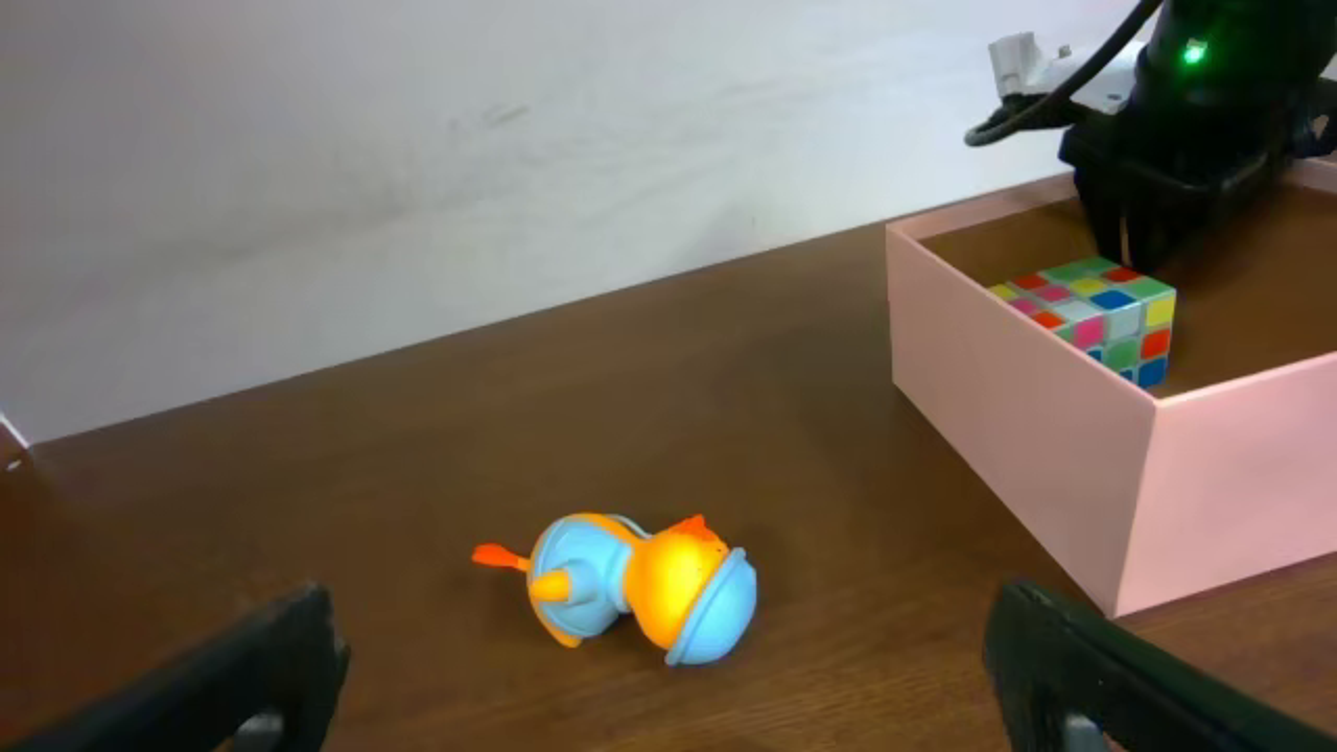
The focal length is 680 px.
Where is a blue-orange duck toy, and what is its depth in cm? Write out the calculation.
Pixel: (606, 571)
Edges: (529, 590), (755, 590)
Size in the image = 755 − 529 = 226 px
Physical size ≈ 9.3 cm
Depth = focal length × physical size / size in the image = 680 × 9.3 / 226 = 28.0 cm
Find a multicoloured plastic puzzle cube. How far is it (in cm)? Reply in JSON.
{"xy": [1089, 299], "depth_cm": 34.2}
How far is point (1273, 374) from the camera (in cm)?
20.3
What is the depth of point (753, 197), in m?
0.608
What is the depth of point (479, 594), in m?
0.342
